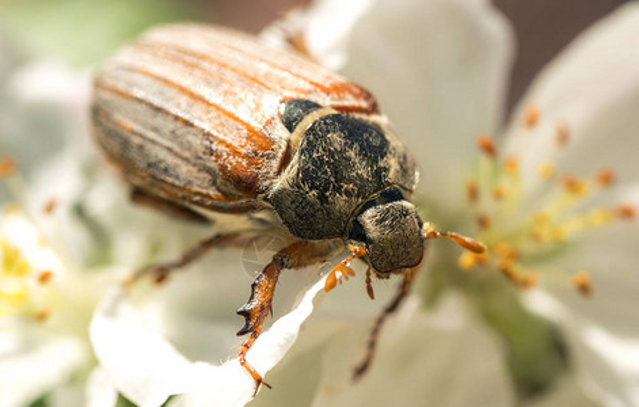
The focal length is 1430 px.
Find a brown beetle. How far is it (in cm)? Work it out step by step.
Location: (263, 155)
Endpoints: (109, 63), (480, 250)
Apparent size = √((480 − 109)² + (250 − 63)²) = 415 px
True size ≈ 2.2 cm
Distance = focal length × true size ÷ apparent size = 1430 × 2.2 ÷ 415 = 7.6 cm
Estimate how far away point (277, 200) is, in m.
0.074
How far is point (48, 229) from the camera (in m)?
0.089
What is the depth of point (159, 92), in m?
0.079
